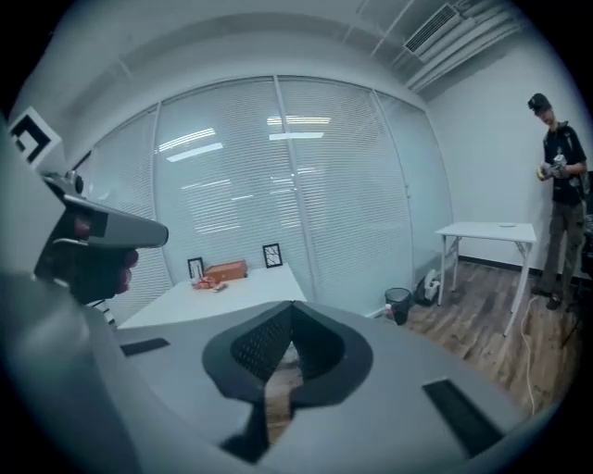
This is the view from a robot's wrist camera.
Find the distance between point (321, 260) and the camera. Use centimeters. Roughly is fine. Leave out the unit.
100
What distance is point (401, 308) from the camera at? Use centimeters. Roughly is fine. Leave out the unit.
93
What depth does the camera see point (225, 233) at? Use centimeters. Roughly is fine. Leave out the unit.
89
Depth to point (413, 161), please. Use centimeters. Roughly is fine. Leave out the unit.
114
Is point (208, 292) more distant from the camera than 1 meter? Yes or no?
No.
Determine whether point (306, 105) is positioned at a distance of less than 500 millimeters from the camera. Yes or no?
No.
